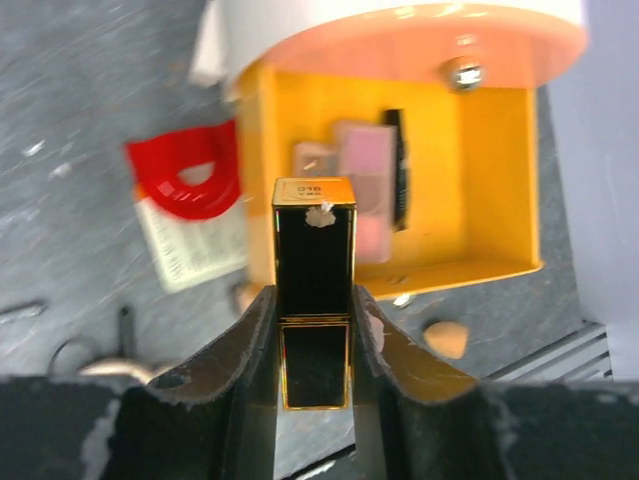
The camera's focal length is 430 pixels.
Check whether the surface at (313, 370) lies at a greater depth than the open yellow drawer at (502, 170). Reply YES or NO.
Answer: NO
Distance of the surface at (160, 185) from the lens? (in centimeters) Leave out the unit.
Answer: 36.4
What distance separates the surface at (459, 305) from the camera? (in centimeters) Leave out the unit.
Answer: 51.9
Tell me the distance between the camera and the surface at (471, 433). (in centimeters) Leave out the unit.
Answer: 3.8
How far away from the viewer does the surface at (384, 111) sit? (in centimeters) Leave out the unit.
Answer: 34.6
